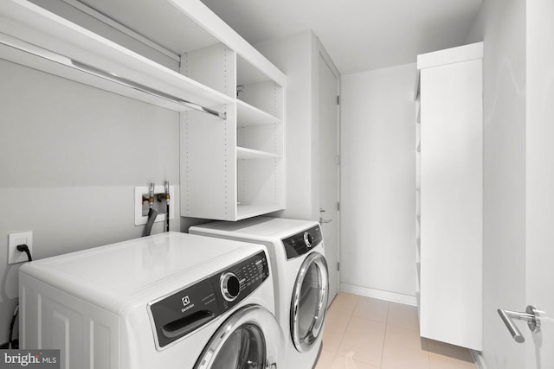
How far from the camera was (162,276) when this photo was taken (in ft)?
2.66

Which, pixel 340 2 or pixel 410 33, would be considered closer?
pixel 340 2

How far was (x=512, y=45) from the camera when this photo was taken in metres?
1.16

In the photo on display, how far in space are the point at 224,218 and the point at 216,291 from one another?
718 mm

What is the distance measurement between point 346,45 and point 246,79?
1.03 meters

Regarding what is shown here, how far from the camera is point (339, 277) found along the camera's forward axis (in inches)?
117

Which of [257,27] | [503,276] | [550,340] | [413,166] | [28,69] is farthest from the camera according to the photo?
[413,166]

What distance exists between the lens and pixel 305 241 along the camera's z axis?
1.54m

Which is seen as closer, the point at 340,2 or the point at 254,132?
the point at 340,2

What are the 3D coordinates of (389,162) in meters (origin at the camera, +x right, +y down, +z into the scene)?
(1.24, -0.25, 2.77)

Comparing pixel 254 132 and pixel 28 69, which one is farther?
pixel 254 132

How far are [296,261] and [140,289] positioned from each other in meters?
0.86

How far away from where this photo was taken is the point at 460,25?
200 cm

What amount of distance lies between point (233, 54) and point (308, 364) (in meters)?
1.96

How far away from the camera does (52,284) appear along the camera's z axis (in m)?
0.79

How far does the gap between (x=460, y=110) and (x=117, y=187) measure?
7.14ft

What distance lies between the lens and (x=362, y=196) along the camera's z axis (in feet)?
9.53

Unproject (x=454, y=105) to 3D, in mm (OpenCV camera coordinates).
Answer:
(1203, -535, 1710)

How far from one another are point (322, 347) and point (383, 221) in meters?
1.46

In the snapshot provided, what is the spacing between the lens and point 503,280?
4.16 feet

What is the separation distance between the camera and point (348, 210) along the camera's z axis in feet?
9.75

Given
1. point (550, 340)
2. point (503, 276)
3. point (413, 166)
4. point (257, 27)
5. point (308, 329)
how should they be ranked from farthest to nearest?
point (413, 166)
point (257, 27)
point (308, 329)
point (503, 276)
point (550, 340)

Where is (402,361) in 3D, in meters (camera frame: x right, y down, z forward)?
(0.91, 1.28, 1.81)
